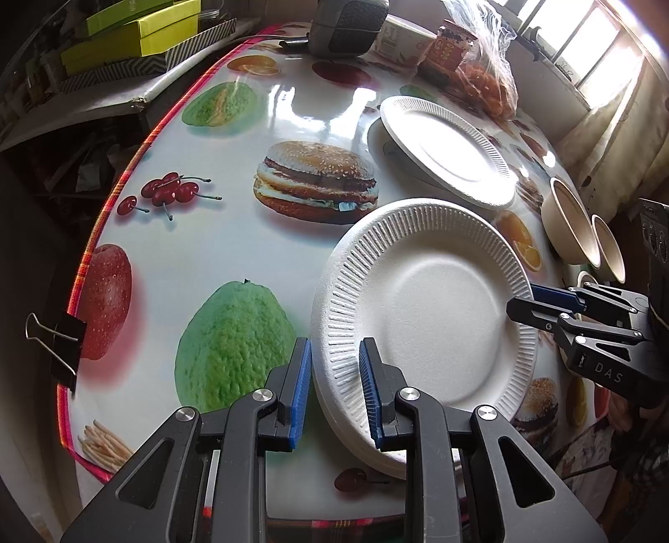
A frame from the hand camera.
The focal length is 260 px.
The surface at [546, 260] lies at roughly 227mm from the camera.
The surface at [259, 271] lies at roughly 150mm from the camera.
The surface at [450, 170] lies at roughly 218mm from the camera.
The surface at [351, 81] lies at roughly 258mm from the camera.
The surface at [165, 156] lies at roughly 161mm from the camera.
